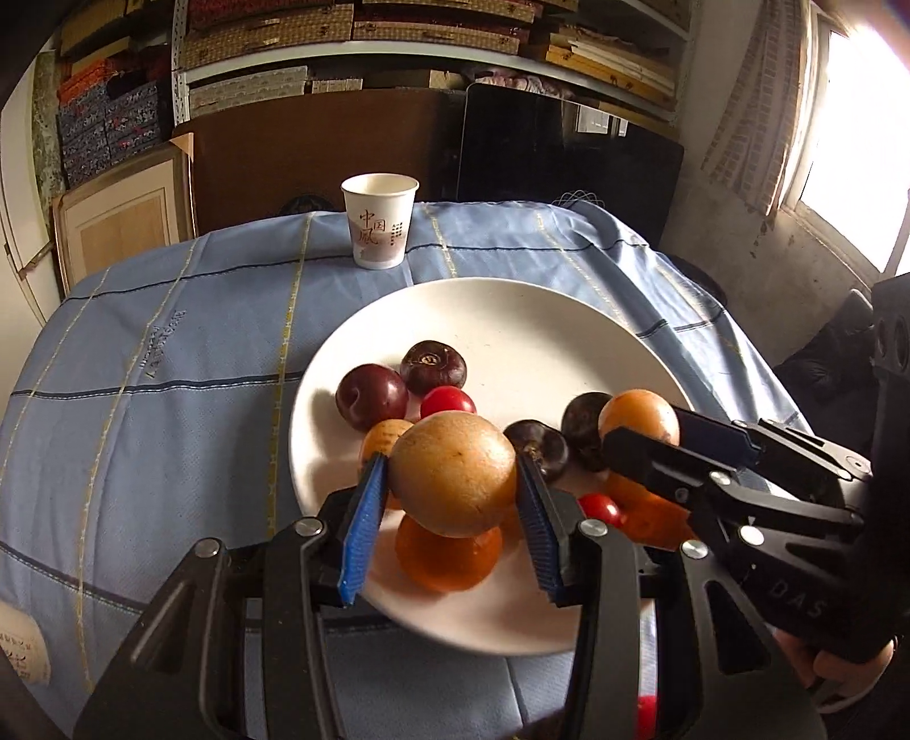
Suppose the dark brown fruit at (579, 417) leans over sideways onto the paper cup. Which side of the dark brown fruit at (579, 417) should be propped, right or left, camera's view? Left.
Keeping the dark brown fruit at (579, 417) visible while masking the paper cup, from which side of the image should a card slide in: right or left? Left.
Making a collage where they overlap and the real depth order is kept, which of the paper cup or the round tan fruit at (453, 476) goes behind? The paper cup.
